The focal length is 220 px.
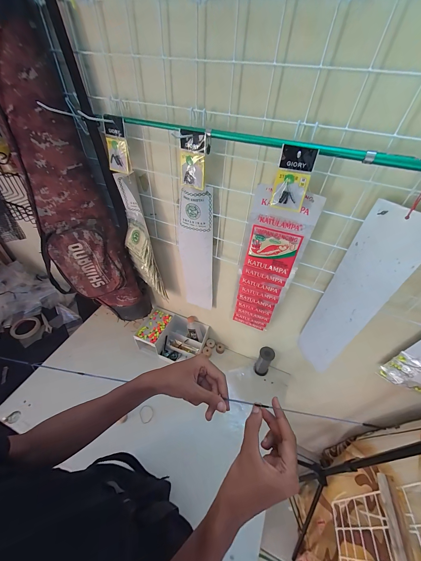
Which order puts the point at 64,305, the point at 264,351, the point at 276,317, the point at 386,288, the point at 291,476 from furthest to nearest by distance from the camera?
1. the point at 64,305
2. the point at 264,351
3. the point at 276,317
4. the point at 386,288
5. the point at 291,476

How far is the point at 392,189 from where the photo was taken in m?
0.334

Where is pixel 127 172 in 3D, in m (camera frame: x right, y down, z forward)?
(-0.177, -0.231, 0.471)

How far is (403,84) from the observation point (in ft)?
0.940

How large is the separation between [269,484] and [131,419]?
0.543m

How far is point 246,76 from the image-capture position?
13.00 inches

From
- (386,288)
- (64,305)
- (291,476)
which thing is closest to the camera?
(291,476)

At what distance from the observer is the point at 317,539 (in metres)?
0.849

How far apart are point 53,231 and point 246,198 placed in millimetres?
466

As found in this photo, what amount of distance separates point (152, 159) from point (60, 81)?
0.221 metres

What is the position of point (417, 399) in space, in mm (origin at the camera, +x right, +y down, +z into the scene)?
(578, 331, 614)

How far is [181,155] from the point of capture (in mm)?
404

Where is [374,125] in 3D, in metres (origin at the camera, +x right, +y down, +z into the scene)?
(0.237, -0.224, 0.318)

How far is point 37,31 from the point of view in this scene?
0.362 meters

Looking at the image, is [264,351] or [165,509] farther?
[264,351]

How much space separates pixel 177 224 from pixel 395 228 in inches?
16.60

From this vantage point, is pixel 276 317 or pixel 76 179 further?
pixel 276 317

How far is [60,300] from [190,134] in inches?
34.77

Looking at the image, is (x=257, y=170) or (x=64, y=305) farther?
(x=64, y=305)

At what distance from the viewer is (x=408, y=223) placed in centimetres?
32.4

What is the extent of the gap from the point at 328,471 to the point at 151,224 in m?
0.976

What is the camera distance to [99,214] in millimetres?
544

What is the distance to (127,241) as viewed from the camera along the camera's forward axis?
1.981 feet
